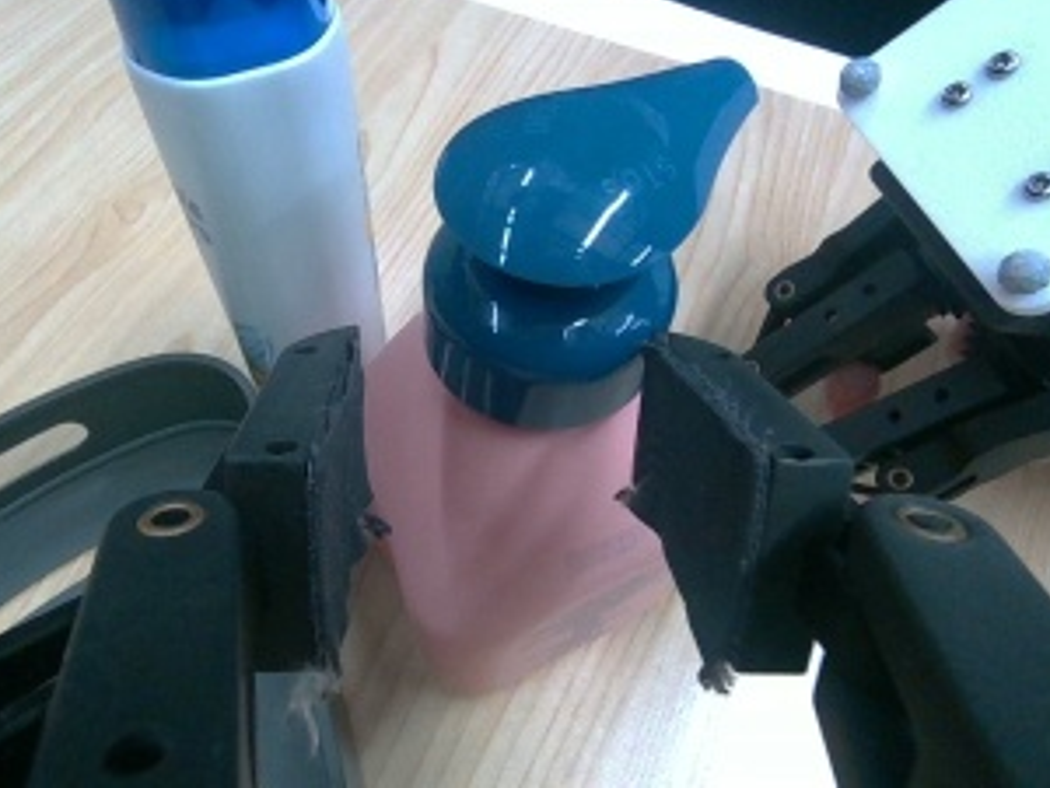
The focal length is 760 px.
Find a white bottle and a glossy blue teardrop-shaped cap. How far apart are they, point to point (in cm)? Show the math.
White bottle: at (225, 8), depth ≈ 10.4 cm
Glossy blue teardrop-shaped cap: at (575, 176), depth ≈ 9.4 cm
Offset in the image plane ≈ 5.3 cm
Depth offset = 10.4 − 9.4 = 1.0 cm
Distance = √(offset in the image plane² + depth offset²) = √(5.3² + 1.0²) = 5.4 cm
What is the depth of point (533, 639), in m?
0.156
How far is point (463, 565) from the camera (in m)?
0.135
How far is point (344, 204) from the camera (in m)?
0.137
